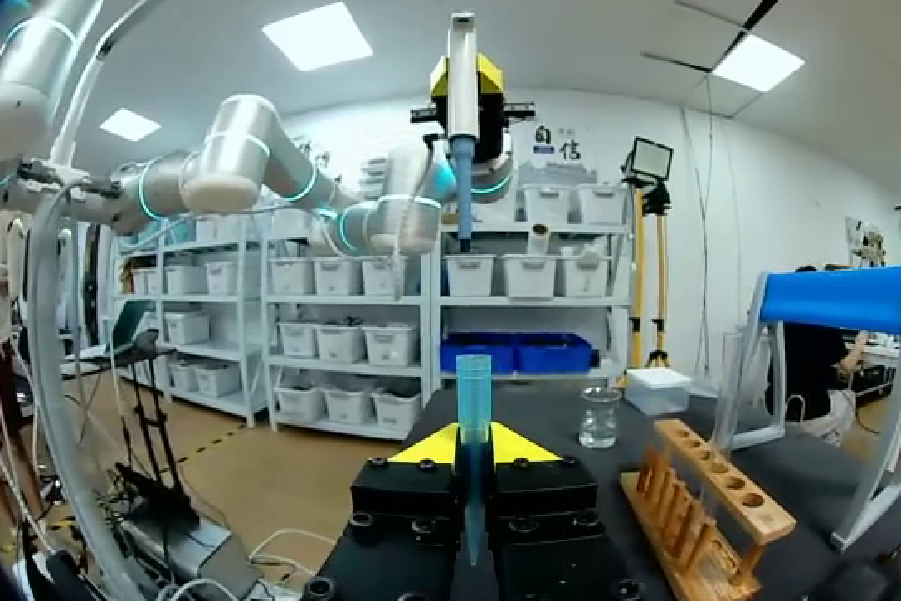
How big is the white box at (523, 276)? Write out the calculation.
True size ≈ 27.0 cm
Endpoints: (505, 276), (555, 276)
Size in the image = 555 - 505 = 50 px
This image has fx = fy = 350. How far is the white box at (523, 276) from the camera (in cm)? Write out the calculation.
Distance from the camera = focal length × true size / size in the image = 350 × 27.0 / 50 = 189.0 cm
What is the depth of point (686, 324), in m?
2.370
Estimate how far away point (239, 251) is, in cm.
202.9
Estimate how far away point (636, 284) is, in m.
1.791
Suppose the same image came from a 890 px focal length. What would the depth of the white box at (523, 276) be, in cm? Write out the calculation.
Distance from the camera = focal length × true size / size in the image = 890 × 27.0 / 50 = 480.6 cm
